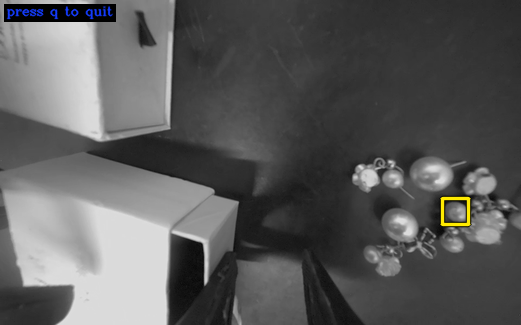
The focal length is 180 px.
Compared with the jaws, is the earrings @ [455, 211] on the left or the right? right
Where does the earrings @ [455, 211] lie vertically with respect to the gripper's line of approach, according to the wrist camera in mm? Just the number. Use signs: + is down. -31
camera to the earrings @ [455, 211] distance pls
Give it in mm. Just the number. 82
